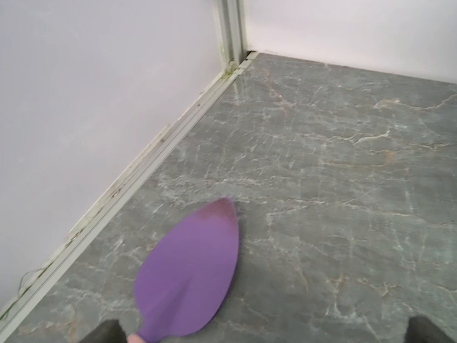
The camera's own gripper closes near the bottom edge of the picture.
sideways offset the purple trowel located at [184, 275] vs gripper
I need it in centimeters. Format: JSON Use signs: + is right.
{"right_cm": -5.3}

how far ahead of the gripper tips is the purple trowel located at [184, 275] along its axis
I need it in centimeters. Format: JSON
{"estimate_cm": 9.9}

